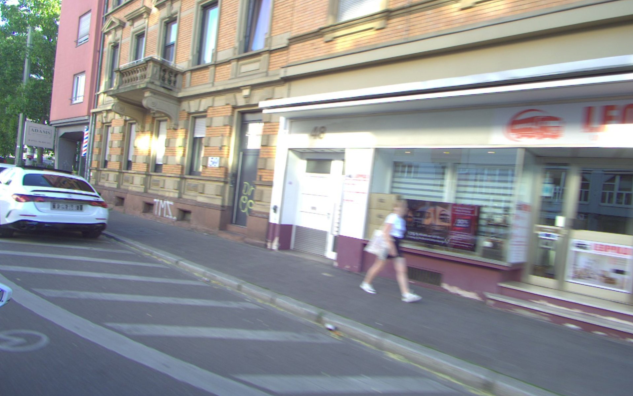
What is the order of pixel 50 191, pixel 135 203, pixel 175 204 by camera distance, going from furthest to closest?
pixel 135 203
pixel 175 204
pixel 50 191

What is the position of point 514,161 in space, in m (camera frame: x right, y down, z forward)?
(3.66, -0.65, 6.03)

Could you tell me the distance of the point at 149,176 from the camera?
42.4 feet

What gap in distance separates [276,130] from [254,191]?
6.22ft

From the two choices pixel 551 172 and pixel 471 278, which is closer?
pixel 471 278

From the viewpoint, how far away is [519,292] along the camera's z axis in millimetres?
5329

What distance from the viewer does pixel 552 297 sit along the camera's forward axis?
5071 millimetres

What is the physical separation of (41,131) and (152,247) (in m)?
17.3

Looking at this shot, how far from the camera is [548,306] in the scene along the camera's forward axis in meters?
5.09

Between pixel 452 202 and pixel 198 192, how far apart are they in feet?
26.4

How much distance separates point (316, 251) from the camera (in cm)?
824

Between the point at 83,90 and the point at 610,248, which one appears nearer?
the point at 610,248

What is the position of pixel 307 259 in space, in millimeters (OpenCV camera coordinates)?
(-220, 1397, 7659)

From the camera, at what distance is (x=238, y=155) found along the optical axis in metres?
10.1

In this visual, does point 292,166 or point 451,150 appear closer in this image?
point 451,150

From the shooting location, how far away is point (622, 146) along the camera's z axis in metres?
4.59

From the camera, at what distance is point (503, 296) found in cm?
544

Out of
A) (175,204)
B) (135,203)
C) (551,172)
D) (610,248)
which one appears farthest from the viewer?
(135,203)

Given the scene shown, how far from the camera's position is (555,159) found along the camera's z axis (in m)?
5.72

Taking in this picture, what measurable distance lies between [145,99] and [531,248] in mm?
11559

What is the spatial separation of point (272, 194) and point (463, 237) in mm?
4731

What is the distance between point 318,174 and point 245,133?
3220 mm

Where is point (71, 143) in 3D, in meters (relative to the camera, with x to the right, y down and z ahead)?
(-14.83, -3.13, 19.92)
